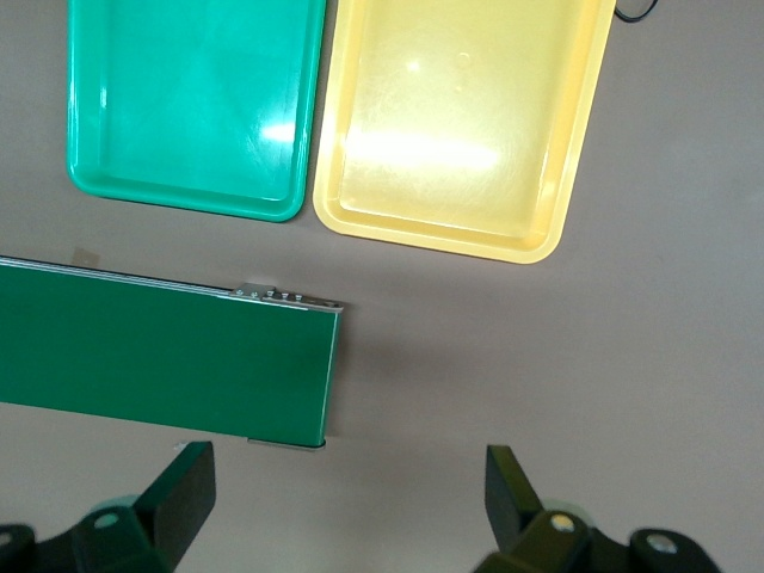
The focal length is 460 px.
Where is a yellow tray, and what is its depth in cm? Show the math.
Pixel: (460, 119)
Endpoints: (326, 99), (584, 134)
Size in pixels = √((584 − 326)² + (134 − 99)²) = 260 px
Real size ≈ 26.4 cm
Distance from the camera = focal length × real size ÷ size in pixels = 460 × 26.4 ÷ 260 = 46.7 cm
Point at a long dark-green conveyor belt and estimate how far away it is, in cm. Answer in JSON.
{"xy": [154, 364], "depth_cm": 47.6}
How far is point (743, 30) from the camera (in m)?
0.470
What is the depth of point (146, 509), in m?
0.114
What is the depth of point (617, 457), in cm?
56.6
